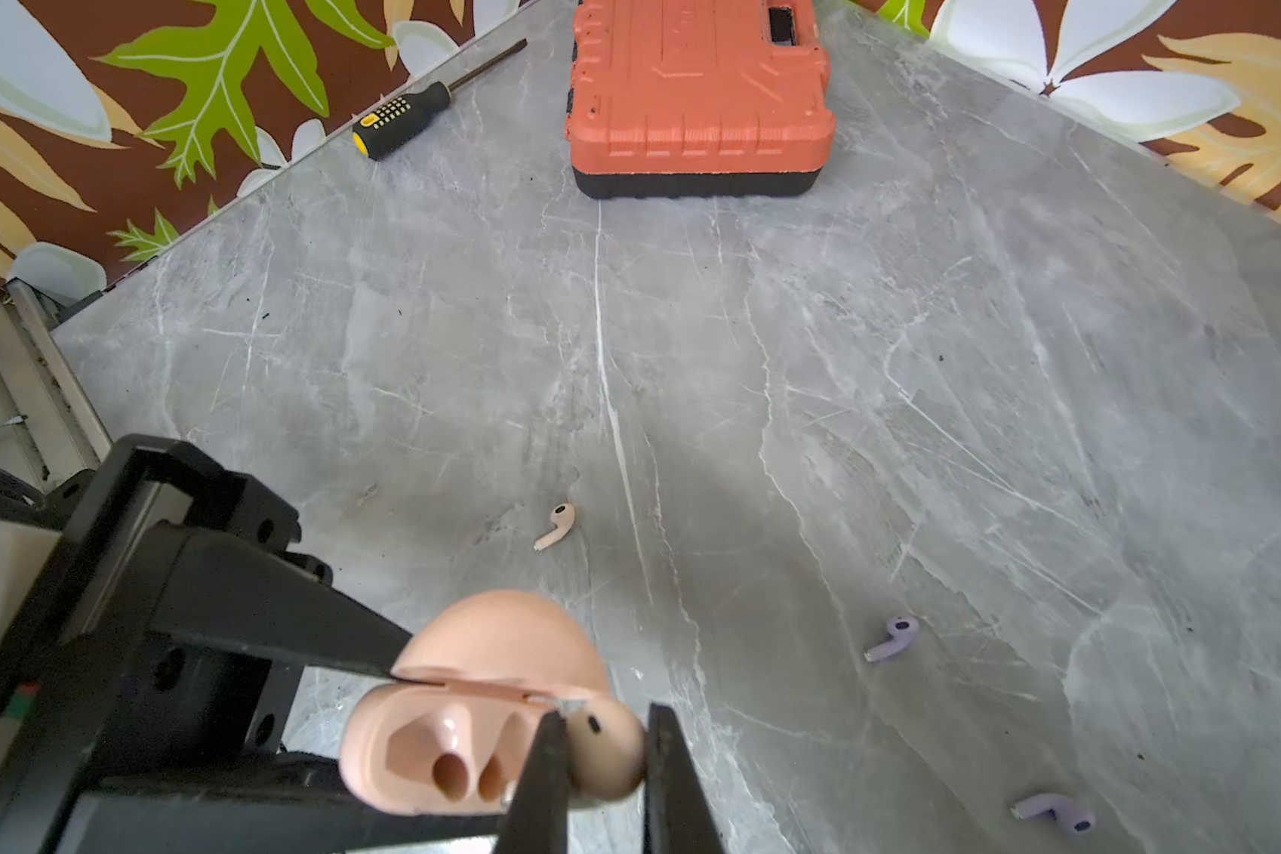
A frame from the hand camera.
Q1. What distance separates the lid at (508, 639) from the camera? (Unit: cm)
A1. 10.2 cm

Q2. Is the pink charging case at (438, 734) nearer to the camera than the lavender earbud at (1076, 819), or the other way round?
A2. the pink charging case

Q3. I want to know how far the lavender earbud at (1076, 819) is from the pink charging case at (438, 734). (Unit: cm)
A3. 31.7 cm

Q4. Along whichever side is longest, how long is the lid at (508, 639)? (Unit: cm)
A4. 3.7 cm

